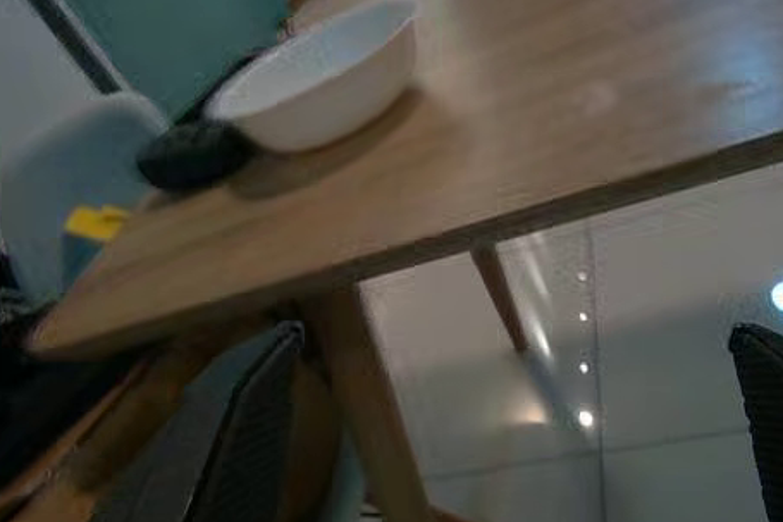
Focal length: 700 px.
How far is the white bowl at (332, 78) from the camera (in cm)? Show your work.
Physical size ≈ 12.5 cm
Edge pixels: (242, 130), (414, 33)
Apparent size = √((414 − 242)² + (130 − 33)²) = 197 px
Distance from the camera = focal length × physical size ÷ apparent size = 700 × 12.5 ÷ 197 = 44.4 cm
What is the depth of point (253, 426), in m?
0.09
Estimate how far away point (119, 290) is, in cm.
41.8
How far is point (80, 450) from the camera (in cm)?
42.4
